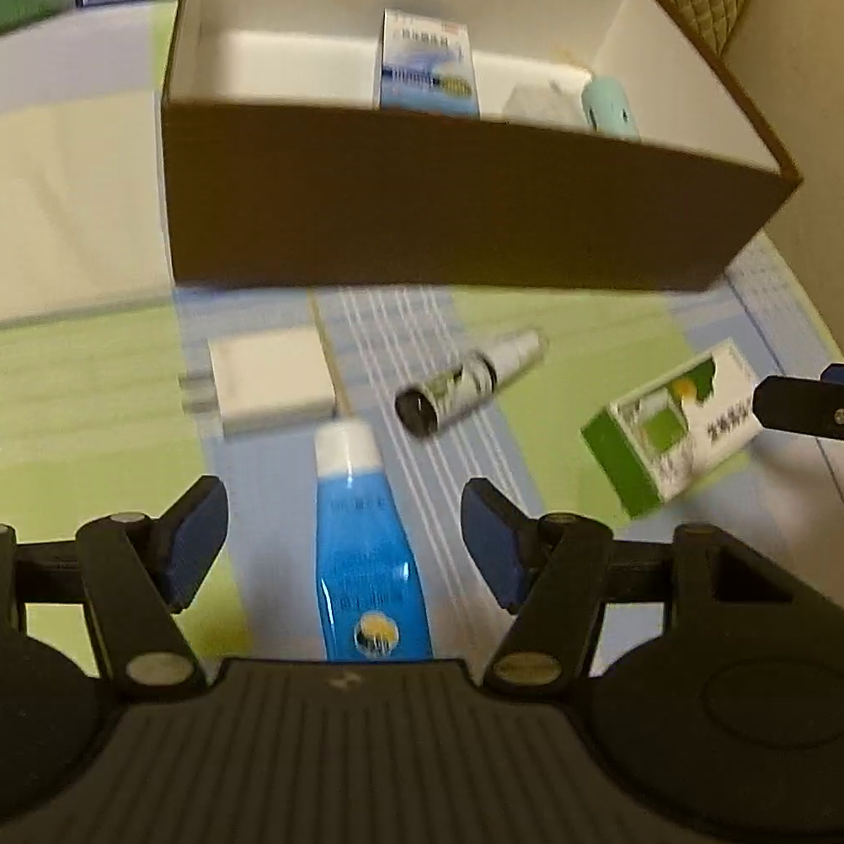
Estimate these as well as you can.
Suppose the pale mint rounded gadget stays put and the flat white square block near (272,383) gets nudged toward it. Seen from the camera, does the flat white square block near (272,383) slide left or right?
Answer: right
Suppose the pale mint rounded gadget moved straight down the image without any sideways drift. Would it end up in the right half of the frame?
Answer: yes
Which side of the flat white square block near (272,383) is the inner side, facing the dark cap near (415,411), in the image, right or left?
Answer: right
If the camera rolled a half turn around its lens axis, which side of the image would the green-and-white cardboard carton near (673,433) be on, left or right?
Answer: left
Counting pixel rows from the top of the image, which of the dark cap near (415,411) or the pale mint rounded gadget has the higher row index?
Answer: the dark cap
